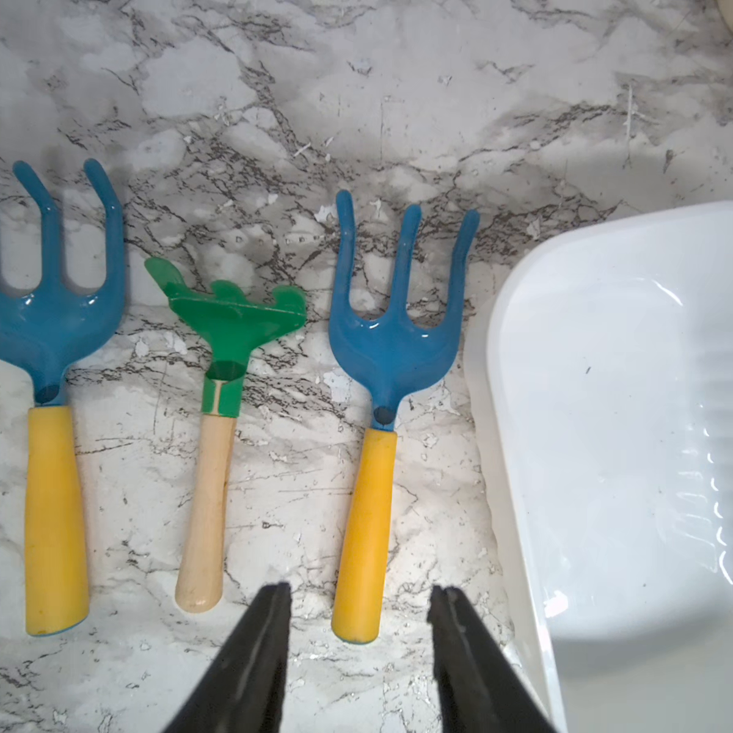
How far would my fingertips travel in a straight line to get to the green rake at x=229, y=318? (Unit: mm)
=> 156
